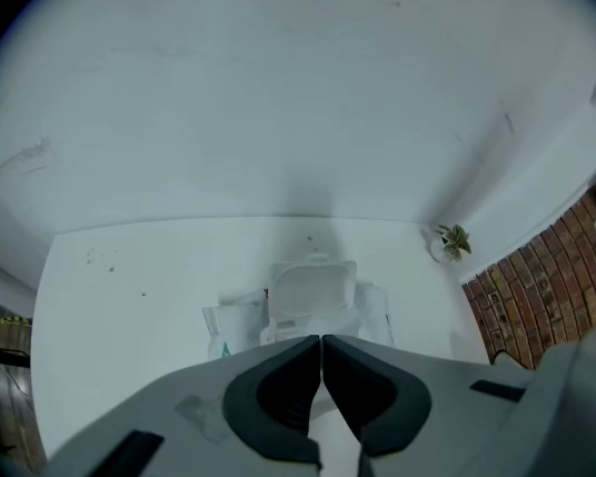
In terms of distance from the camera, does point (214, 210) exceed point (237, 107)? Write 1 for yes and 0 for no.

1

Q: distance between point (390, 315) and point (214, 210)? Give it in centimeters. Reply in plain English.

Point (214, 210) lies at a distance from point (390, 315) of about 28.4 cm.

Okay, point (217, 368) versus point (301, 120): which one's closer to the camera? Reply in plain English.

Between point (217, 368) and point (301, 120), the one that comes first in depth is point (217, 368).

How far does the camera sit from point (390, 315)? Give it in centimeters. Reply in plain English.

In camera coordinates, point (390, 315) has a depth of 20.1 cm.

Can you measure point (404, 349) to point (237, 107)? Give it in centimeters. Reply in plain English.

The vector from point (404, 349) to point (237, 107) has a length of 33.7 cm.

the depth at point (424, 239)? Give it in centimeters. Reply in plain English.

The camera sees point (424, 239) at a depth of 32.7 cm.

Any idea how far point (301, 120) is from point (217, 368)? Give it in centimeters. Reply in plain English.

The estimated distance from point (217, 368) to point (301, 120) is 19.7 cm.

